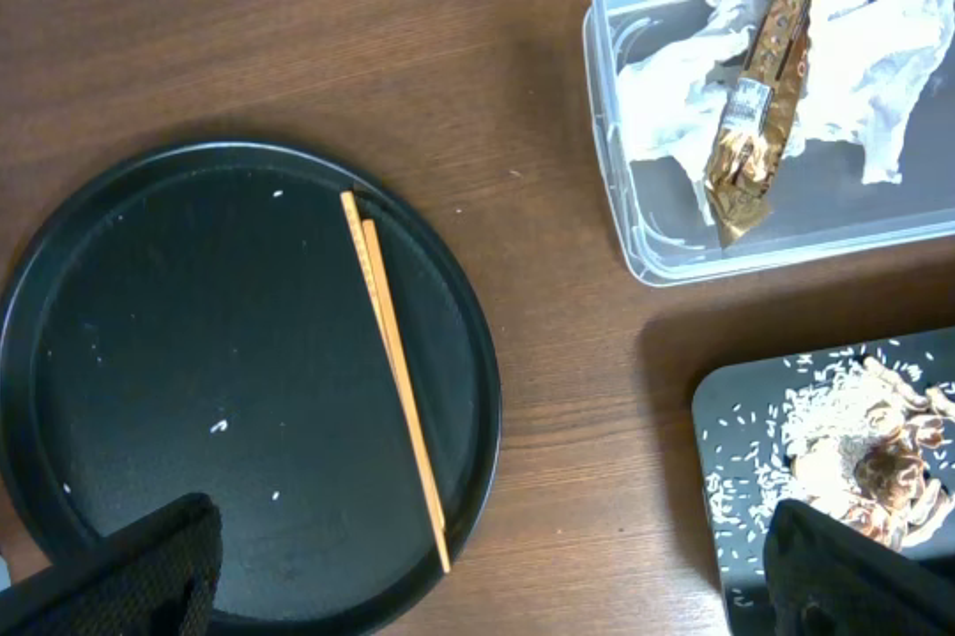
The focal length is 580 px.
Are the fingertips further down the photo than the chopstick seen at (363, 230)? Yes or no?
yes
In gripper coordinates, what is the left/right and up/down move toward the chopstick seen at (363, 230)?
0.088 meters to the left, 0.037 meters down
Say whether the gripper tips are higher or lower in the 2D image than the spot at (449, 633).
higher
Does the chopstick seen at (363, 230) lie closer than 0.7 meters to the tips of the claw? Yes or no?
yes
